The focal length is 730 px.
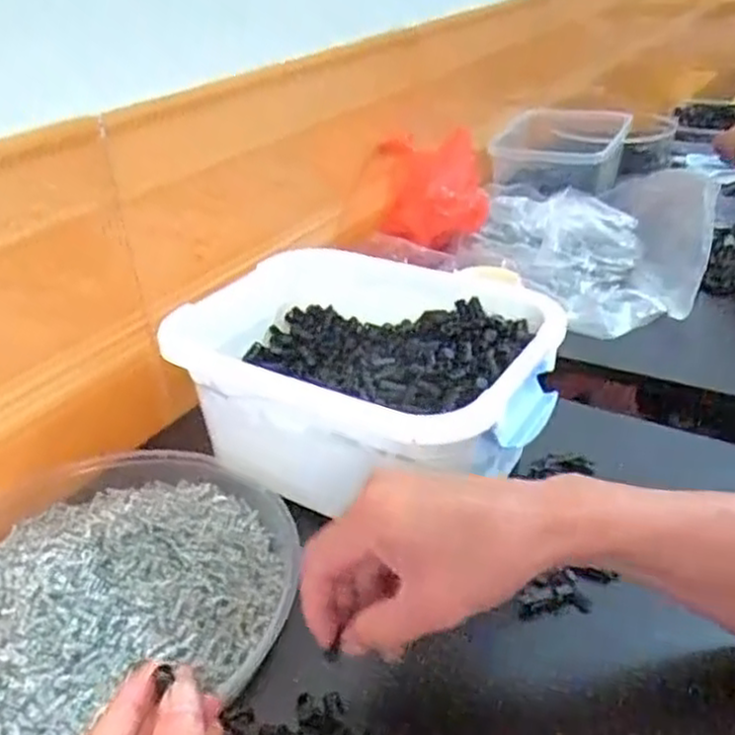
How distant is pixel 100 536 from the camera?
460 mm

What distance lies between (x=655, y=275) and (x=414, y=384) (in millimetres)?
422

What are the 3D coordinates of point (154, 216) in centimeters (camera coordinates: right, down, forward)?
(-16.2, -11.5, 56.0)

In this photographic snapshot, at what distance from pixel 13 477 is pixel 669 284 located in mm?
653

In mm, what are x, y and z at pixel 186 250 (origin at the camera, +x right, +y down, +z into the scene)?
(-145, -94, 586)

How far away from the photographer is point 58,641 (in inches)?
15.90

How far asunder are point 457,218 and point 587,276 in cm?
15.6

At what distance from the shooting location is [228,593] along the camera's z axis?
452mm

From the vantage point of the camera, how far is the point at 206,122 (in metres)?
0.59

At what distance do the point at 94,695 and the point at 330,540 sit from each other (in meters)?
0.16

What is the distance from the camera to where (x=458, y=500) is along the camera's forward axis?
0.35 metres

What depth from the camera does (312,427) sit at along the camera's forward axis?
465mm

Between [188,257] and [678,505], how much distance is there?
40.5cm

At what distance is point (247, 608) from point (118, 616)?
7.3 cm

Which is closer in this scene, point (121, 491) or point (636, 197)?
point (121, 491)

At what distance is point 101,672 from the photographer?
0.40 metres

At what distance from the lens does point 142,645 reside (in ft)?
1.34

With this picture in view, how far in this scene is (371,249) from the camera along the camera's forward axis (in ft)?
2.61

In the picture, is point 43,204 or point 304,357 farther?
point 304,357

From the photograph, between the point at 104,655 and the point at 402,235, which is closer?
the point at 104,655

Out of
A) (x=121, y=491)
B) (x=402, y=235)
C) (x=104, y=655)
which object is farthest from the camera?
(x=402, y=235)

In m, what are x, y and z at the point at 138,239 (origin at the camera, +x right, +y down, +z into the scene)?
(-0.174, -0.097, 0.558)

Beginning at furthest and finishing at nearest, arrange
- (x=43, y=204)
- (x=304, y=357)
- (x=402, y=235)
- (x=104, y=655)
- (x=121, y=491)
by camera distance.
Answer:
(x=402, y=235), (x=304, y=357), (x=121, y=491), (x=43, y=204), (x=104, y=655)
